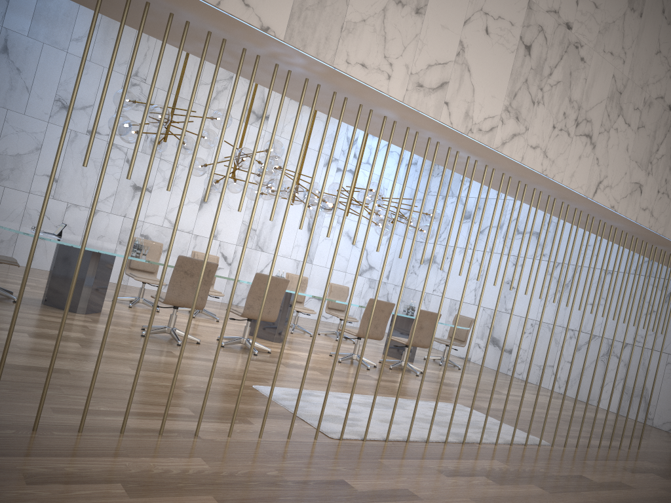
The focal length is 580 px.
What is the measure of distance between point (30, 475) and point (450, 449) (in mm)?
3397

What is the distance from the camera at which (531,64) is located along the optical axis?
4.78 meters

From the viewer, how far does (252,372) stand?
19.9 ft

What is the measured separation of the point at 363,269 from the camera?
46.9ft

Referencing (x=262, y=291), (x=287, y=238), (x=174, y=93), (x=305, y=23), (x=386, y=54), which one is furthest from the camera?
(x=287, y=238)

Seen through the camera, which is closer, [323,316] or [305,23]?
[305,23]

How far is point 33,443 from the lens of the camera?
3016 millimetres

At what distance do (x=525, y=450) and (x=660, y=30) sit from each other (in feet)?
14.5

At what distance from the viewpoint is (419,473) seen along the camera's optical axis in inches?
162

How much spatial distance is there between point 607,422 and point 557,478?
4.64 metres

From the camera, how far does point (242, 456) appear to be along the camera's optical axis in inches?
141

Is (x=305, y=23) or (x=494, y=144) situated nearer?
(x=305, y=23)

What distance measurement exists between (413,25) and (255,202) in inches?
65.0

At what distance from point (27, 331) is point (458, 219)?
10695mm

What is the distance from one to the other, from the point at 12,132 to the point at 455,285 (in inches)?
380

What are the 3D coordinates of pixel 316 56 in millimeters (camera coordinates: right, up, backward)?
(-116, 1208, -3602)

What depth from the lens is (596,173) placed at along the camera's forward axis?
551 cm

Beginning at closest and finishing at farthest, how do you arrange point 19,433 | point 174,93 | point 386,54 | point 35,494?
point 35,494
point 19,433
point 386,54
point 174,93

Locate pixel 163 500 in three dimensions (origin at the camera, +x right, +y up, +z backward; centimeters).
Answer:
(-81, -118, -275)

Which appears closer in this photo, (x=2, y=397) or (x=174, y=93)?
(x=2, y=397)

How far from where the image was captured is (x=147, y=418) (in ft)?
12.6

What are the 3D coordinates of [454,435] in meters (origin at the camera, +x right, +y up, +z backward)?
(1.11, -1.73, -5.44)

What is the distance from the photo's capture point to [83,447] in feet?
10.2
